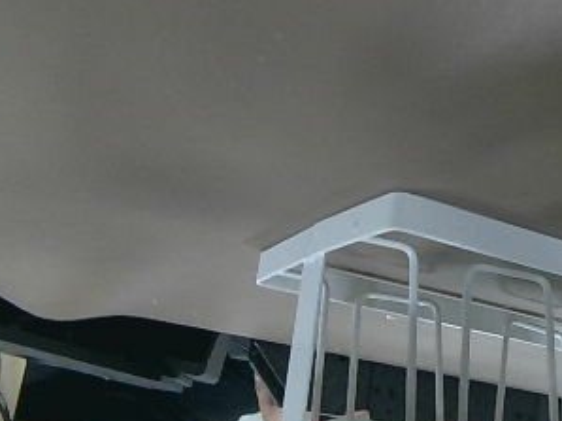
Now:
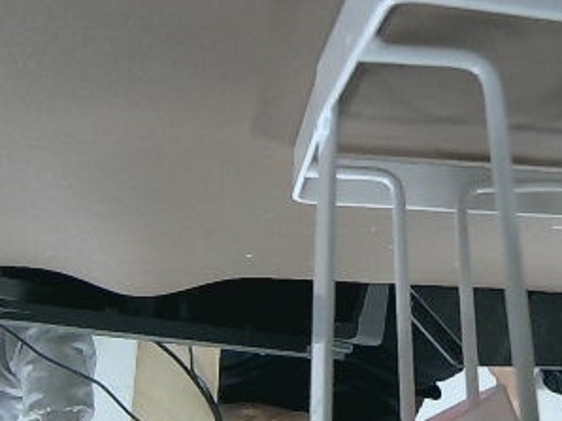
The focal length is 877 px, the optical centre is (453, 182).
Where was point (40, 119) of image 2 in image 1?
[126, 216]
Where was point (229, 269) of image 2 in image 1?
[132, 308]
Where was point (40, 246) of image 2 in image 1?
[3, 272]
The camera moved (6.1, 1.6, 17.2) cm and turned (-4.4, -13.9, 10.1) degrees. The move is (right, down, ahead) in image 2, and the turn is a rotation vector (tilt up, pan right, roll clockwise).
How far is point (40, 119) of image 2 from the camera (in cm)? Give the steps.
Match in image 1: (126, 216)
Lens distortion: small
Corrected for the turn = (126, 216) rotated by (4.4, 13.9, -10.1) degrees = (356, 184)
Parallax in x = 356 - 40 = 316 px
Pixels from centre = 356 - 453 = -97 px
Depth = (focal length * move right - pixels from centre * move ahead) / parallax = (877 * 6.1 - (-97) * 17.2) / 316 = (5349.7 - (-1668.4)) / 316 = 7018.1 / 316 = 22.2 cm
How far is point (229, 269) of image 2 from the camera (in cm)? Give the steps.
Match in image 1: (132, 308)
Lens distortion: small
Corrected for the turn = (132, 308) rotated by (4.4, 13.9, -10.1) degrees = (378, 268)
Parallax in x = 378 - 229 = 149 px
Pixels from centre = 378 - 453 = -75 px
Depth = (focal length * move right - pixels from centre * move ahead) / parallax = (877 * 6.1 - (-75) * 17.2) / 149 = (5349.7 - (-1290)) / 149 = 6639.7 / 149 = 44.6 cm
